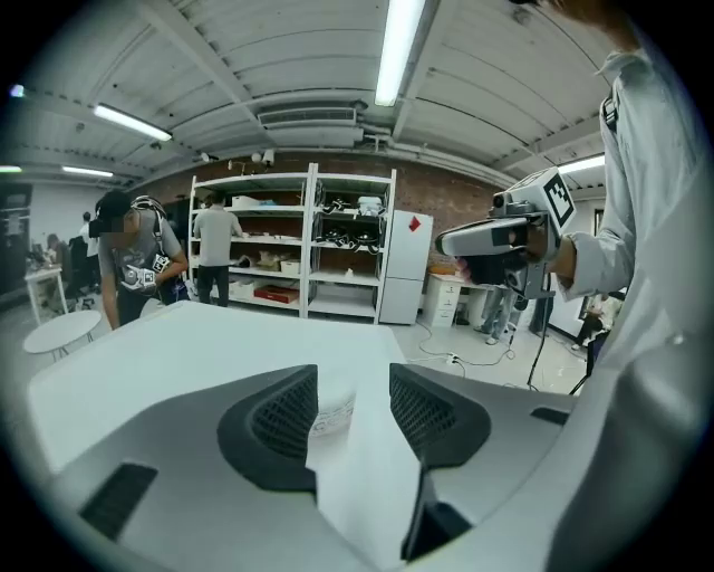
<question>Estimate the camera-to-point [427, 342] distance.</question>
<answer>About 7.5 feet from the camera.</answer>
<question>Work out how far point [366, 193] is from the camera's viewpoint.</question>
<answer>The depth is 9.1 feet.</answer>
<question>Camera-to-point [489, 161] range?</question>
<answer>That's 8.6 feet.</answer>
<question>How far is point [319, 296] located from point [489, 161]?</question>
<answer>Best guess: 14.7 feet.</answer>
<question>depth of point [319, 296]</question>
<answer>About 9.9 feet.</answer>
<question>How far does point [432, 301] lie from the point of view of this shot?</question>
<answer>About 9.4 feet.</answer>
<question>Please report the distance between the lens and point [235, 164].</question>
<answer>It's roughly 6.8 feet from the lens.</answer>
